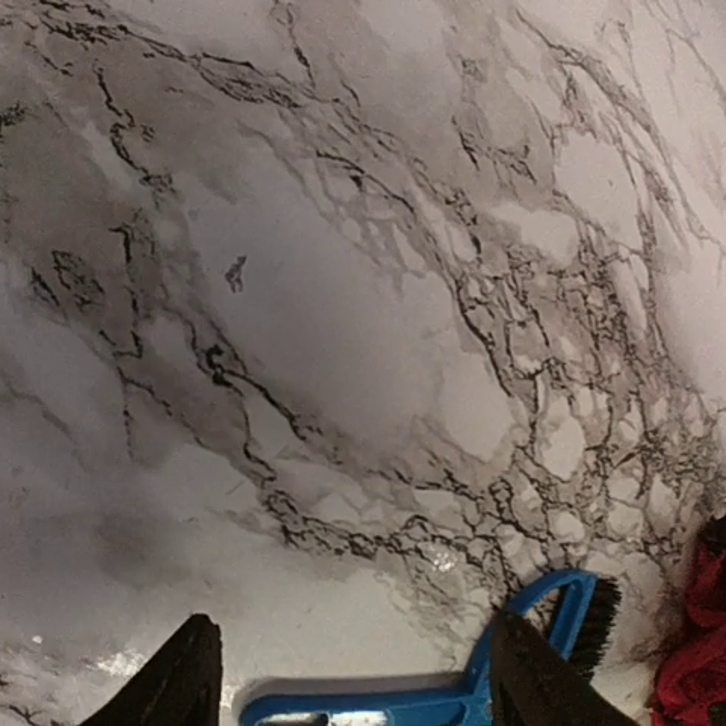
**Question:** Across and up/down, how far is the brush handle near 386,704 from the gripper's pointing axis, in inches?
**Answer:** right by 0.4, down by 2.3

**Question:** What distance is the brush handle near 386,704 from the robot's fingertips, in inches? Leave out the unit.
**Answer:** 2.4

